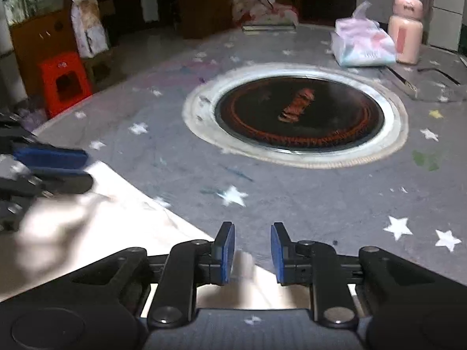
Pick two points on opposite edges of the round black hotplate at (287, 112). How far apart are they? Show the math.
True span ≈ 23.4 cm
Opposite edges: (215, 107), (383, 120)
Span in pixels = √((383 − 215)² + (120 − 107)²) = 169 px
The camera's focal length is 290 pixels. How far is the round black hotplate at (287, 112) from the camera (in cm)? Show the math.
Distance = focal length × true span ÷ span in pixels = 290 × 23.4 ÷ 169 = 40.2 cm
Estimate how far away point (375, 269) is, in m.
0.073
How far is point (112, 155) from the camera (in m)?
0.315
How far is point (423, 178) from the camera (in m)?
0.264
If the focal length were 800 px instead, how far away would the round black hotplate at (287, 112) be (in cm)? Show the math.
Distance = focal length × true span ÷ span in pixels = 800 × 23.4 ÷ 169 = 110.8 cm
